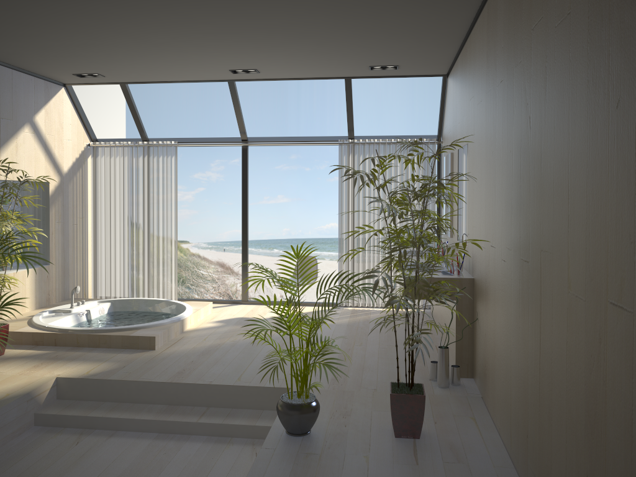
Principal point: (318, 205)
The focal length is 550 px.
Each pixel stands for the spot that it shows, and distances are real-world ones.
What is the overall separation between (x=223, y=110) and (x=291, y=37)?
12688 mm

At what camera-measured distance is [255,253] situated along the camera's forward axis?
680 inches

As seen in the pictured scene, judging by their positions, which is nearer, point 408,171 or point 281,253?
point 408,171

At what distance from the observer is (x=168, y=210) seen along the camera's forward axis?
7.10 metres

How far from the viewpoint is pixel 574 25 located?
1976 millimetres

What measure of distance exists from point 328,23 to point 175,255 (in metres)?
4.02

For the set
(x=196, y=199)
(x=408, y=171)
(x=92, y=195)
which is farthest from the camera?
(x=196, y=199)

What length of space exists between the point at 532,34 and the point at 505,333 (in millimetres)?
1605

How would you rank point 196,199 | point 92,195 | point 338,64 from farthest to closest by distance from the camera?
1. point 196,199
2. point 92,195
3. point 338,64

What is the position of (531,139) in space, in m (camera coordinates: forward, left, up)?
(2.56, -1.00, 0.31)

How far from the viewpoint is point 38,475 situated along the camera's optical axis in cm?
327

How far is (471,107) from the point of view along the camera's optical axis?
14.4 ft

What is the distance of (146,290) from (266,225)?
10.1m

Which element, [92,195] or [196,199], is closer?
[92,195]

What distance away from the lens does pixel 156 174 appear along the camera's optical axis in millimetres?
7143

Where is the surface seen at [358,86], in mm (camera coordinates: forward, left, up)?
(17122, -1248, 3702)

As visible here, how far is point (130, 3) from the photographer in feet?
12.7

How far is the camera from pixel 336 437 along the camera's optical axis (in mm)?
3193

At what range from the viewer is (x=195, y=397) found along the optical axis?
4.10 m

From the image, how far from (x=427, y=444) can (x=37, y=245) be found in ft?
16.5

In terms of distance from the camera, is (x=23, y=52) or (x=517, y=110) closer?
(x=517, y=110)

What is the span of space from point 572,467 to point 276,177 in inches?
614

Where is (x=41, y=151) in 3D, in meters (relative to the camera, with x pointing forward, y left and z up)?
(6.24, 3.14, 0.62)
